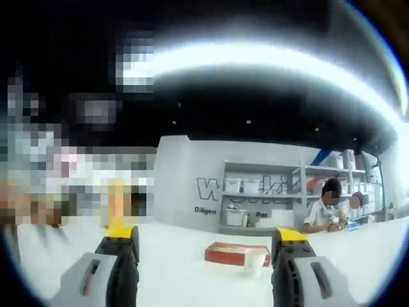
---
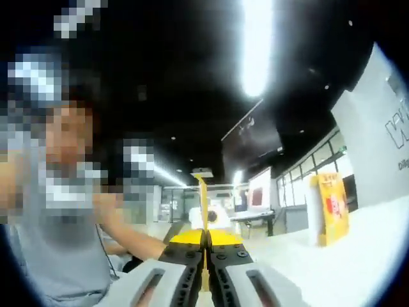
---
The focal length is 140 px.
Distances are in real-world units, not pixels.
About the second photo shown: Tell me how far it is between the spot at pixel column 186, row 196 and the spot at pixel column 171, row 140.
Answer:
8.3ft.
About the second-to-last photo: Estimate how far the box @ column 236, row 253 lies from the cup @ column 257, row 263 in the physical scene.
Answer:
0.4ft.
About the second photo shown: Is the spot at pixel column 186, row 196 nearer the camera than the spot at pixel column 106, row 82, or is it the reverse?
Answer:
The spot at pixel column 106, row 82.
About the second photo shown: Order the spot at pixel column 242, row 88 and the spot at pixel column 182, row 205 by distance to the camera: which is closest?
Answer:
The spot at pixel column 242, row 88.
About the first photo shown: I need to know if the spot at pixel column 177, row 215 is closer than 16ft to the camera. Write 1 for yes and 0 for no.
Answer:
1
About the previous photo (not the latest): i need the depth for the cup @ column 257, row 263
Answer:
1.0ft.
